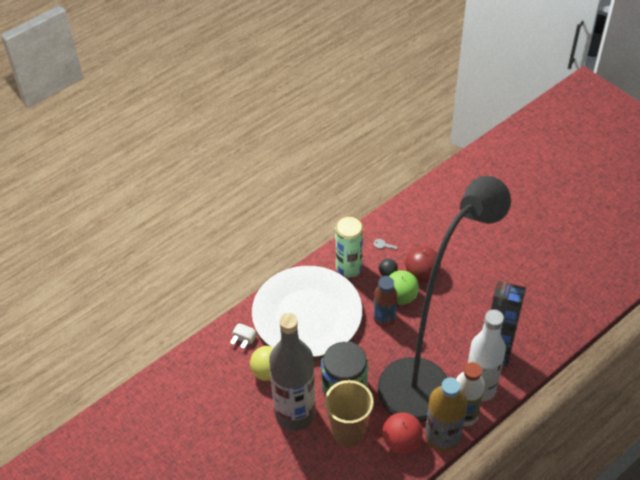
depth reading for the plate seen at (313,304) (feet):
6.7
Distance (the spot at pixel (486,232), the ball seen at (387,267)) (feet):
0.8
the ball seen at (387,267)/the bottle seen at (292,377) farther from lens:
ball
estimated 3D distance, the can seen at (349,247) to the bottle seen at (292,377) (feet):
1.2
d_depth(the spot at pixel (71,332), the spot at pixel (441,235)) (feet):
2.5
